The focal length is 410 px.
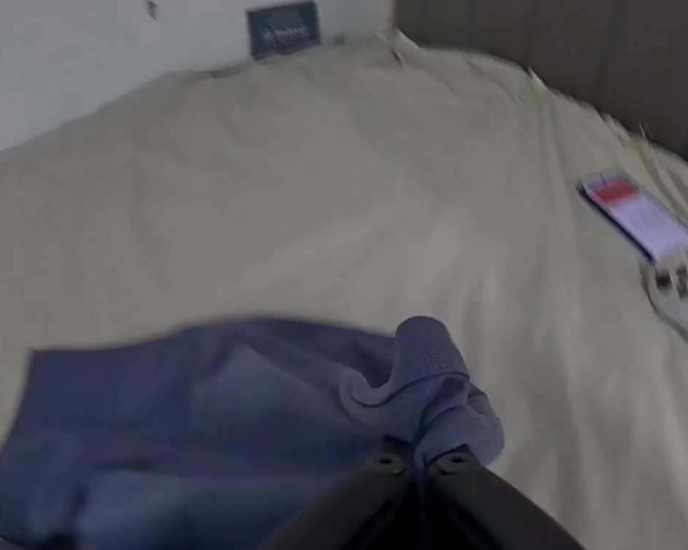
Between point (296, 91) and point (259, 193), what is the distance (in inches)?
11.83

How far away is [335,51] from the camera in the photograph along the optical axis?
82.1cm

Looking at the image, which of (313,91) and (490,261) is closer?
(490,261)

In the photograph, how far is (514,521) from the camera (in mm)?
65

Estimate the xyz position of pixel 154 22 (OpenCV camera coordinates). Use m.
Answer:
(-0.455, -0.554, 0.762)

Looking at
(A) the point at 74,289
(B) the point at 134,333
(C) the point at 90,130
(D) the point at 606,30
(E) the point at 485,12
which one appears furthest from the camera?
(C) the point at 90,130

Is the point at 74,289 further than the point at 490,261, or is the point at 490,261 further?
the point at 74,289

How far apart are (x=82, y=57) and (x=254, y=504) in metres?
0.975

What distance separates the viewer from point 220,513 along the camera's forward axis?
0.197 meters

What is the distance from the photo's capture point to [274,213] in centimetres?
39.8

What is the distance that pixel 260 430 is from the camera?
0.232m

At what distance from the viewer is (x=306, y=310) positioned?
314 mm

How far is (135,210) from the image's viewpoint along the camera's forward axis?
1.420 feet

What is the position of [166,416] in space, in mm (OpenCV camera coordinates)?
(-119, 92, 248)

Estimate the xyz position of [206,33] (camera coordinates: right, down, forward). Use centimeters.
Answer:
(-34.5, -55.3, 83.3)

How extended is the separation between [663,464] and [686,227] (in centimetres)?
27.8

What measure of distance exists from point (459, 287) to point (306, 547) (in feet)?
0.887

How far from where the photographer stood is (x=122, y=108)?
0.719m

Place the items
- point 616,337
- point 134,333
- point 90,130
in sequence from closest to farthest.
1. point 616,337
2. point 134,333
3. point 90,130

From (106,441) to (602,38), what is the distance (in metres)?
0.687

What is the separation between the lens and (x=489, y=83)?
0.579 m

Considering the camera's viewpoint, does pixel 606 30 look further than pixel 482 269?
Yes

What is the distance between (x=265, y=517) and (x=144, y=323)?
19.2 centimetres
